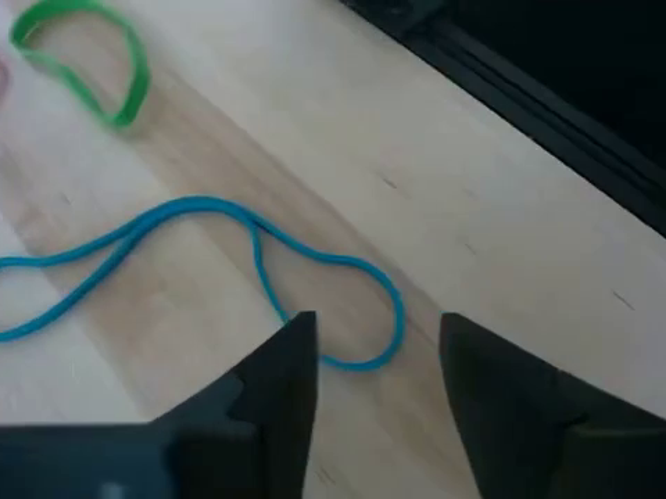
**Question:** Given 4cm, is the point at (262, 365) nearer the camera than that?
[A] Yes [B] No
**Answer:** B

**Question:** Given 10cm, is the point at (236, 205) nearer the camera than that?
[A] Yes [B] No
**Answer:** B

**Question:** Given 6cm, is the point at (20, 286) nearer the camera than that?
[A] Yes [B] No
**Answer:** B

